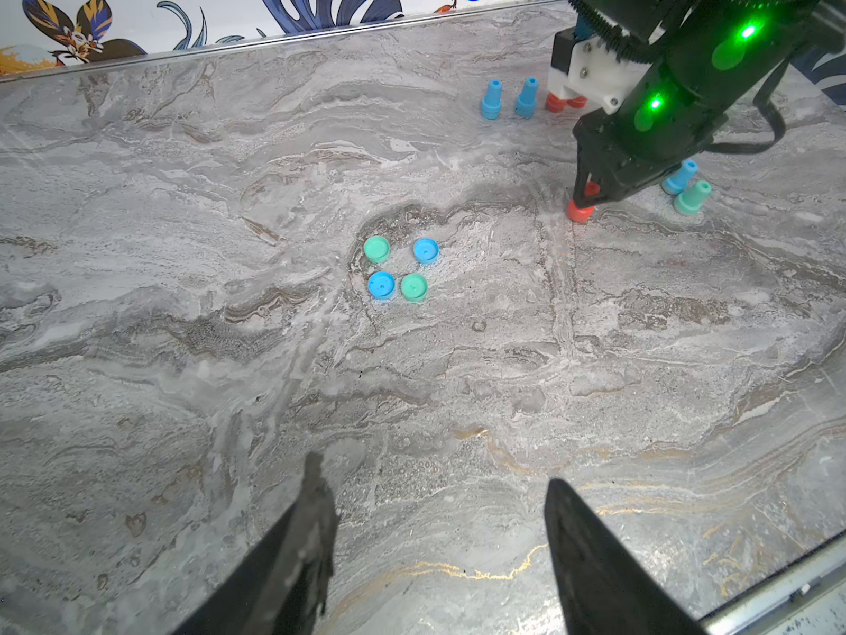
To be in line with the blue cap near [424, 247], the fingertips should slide 1.6 cm to the left.
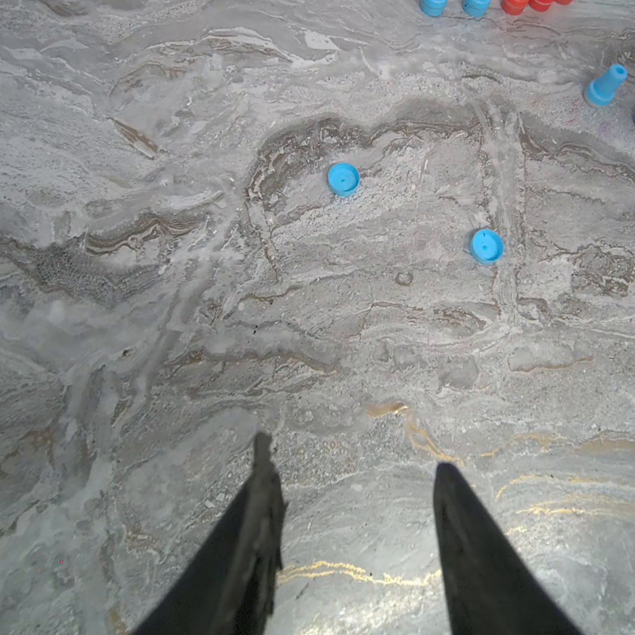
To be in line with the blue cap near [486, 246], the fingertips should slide 10.5 cm to the right.
